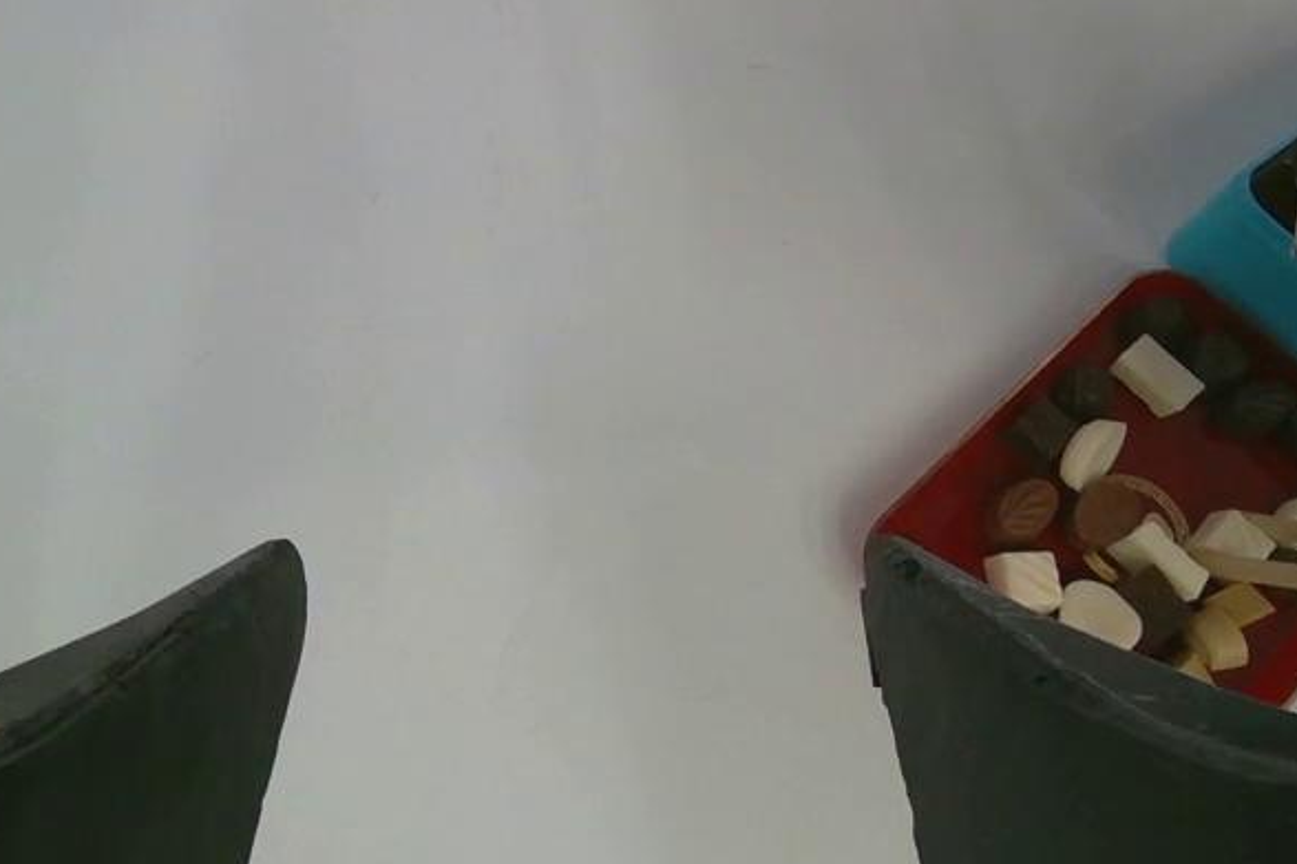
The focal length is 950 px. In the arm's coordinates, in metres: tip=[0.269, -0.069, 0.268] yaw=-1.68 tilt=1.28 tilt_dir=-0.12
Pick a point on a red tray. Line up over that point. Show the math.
Red tray: pixel (1222, 473)
Going straight down, the gripper lands at: (561, 734)
Error right in the image ≈ 0.308 m
Error up in the image ≈ 0.117 m
Image right, in the arm's axes = (cos(yaw), sin(yaw)) = (cos(-1.68), sin(-1.68)) = (-0.109, -0.994)
Image up, in the arm's axes = (-sin(yaw), cos(yaw)) = (0.994, -0.109)
Move = error right × image right + error up × image up = 0.308 × (-0.109, -0.994) + 0.117 × (0.994, -0.109) = (0.083, -0.319) m
New position = tip + move = (0.269, -0.069) + (0.083, -0.319) = (0.352, -0.388) m
Distance to move = √(0.083² + (-0.319)²) = 0.330 m
Already lined up (within 0.02 m)? 0.330 ≥ 0.02, so no
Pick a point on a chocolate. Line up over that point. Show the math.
Chocolate: pixel (1019, 515)
Going straight down, the gripper lands at: (561, 734)
Error right in the image ≈ 0.198 m
Error up in the image ≈ 0.090 m
Image right, in the arm's axes = (cos(yaw), sin(yaw)) = (cos(-1.68), sin(-1.68)) = (-0.109, -0.994)
Image up, in the arm's axes = (-sin(yaw), cos(yaw)) = (0.994, -0.109)
Move = error right × image right + error up × image up = 0.198 × (-0.109, -0.994) + 0.090 × (0.994, -0.109) = (0.068, -0.207) m
New position = tip + move = (0.269, -0.069) + (0.068, -0.207) = (0.337, -0.276) m
Distance to move = √(0.068² + (-0.207)²) = 0.218 m
Already lined up (within 0.02 m)? 0.218 ≥ 0.02, so no
